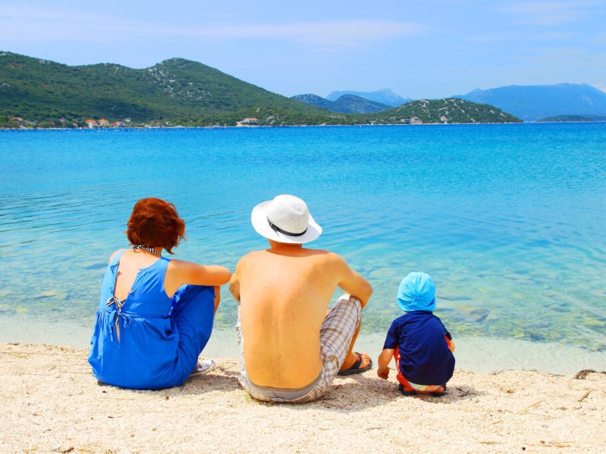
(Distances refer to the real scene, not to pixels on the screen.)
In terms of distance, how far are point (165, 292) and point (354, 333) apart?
1434 millimetres

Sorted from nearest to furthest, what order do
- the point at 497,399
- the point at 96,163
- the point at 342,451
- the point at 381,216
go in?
the point at 342,451
the point at 497,399
the point at 381,216
the point at 96,163

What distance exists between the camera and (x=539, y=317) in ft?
20.3

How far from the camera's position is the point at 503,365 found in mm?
5014

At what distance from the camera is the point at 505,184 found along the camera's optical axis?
64.4 ft

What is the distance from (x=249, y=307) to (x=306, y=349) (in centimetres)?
45

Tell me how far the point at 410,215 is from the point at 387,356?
31.7 feet

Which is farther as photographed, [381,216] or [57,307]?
[381,216]

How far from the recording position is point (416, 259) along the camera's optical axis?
871 centimetres

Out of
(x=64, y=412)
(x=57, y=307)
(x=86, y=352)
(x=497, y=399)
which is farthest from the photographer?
(x=57, y=307)

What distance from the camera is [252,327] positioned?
3304 mm

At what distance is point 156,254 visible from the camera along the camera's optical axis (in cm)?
369

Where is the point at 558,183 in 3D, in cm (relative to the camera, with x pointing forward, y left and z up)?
(1969, -968, 164)

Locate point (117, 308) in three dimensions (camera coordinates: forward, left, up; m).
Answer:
(3.51, 1.24, -0.54)

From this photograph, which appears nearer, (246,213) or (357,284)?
(357,284)

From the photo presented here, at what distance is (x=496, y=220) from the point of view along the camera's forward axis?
12.3 m

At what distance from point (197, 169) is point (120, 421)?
24.7 meters

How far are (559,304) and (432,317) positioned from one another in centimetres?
372

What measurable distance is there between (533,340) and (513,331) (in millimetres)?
281

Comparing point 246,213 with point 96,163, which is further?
point 96,163

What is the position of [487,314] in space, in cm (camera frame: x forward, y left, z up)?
(628, -223, -106)

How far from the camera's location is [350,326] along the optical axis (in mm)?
3826

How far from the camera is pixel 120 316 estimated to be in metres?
3.51
